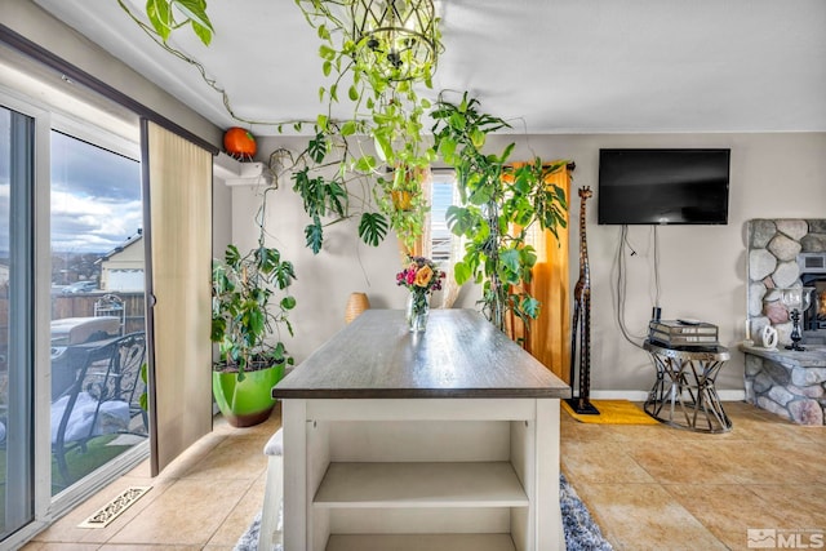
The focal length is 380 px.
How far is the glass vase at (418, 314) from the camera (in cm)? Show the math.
Endpoints: (414, 291), (411, 332)
Actual size ≈ 18.3 cm
Apparent size = √((414 − 411)² + (332 − 291)²) = 41 px
Distance from the camera = focal length × actual size ÷ apparent size = 380 × 18.3 ÷ 41 = 169.6 cm
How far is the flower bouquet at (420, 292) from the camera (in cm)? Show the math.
Endpoints: (435, 263), (409, 331)
Actual size ≈ 31.9 cm
Apparent size = √((435 − 409)² + (331 − 263)²) = 73 px
Distance from the camera = focal length × actual size ÷ apparent size = 380 × 31.9 ÷ 73 = 166.1 cm
